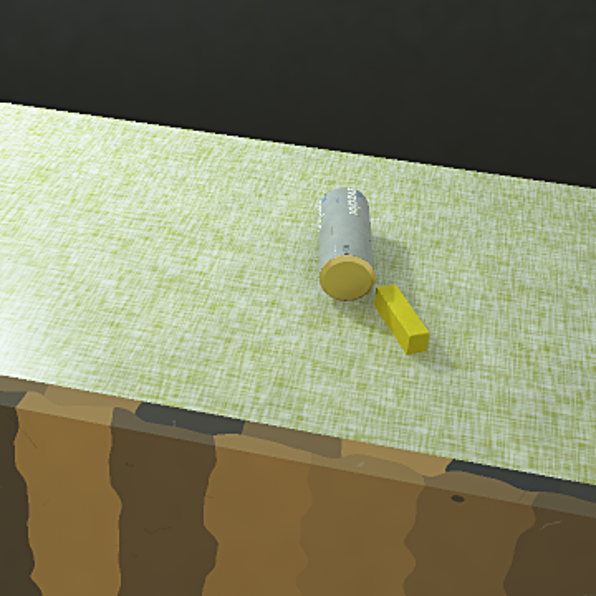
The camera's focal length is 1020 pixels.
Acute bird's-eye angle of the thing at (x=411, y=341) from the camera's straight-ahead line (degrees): 22 degrees
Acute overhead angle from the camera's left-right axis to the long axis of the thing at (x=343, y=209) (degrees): 89 degrees
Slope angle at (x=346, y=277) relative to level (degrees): 90 degrees
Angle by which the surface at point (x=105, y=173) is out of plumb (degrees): 90 degrees
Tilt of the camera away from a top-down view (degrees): 54 degrees
